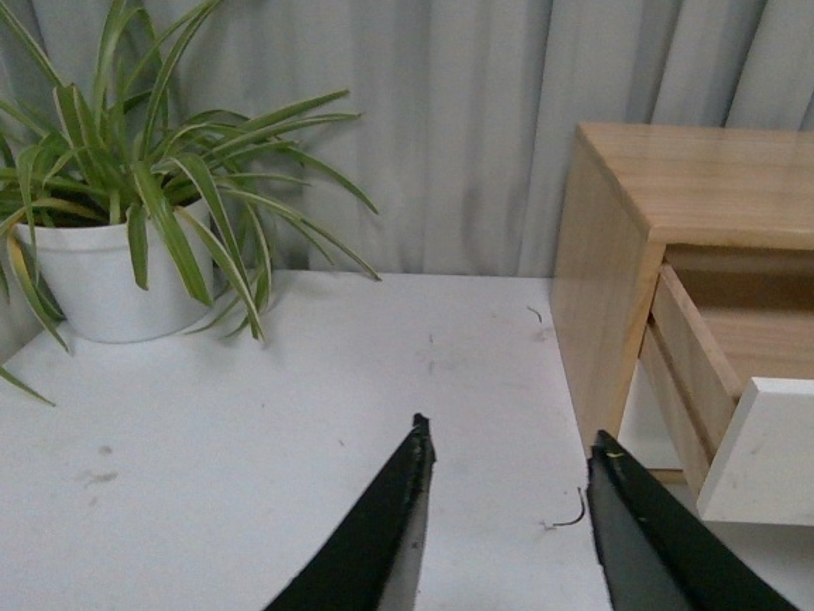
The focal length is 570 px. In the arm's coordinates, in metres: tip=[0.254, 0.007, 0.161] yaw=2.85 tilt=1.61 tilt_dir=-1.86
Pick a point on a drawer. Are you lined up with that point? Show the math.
Drawer: pixel (772, 363)
Where the gripper would land if it went straight down: below the picture
Gap right in the picture: about 0.201 m
Gap up in the picture: about 0.218 m
Picture right, in the arm's axes = (cos(yaw), sin(yaw)) = (cos(2.85), sin(2.85)) = (-0.958, 0.287)
Picture up, in the arm's axes = (-sin(yaw), cos(yaw)) = (-0.287, -0.958)
Move = gap right * picture right + gap up * picture up = 0.201 * (-0.958, 0.287) + 0.218 * (-0.287, -0.958) = (-0.255, -0.151) m
New position = tip + move = (0.254, 0.007) + (-0.255, -0.151) = (-0.001, -0.144) m
Length of the move = sqrt((-0.255)^2 + (-0.151)^2) = 0.296 m
Lined up (within 0.02 m)? 0.296 >= 0.02, so no
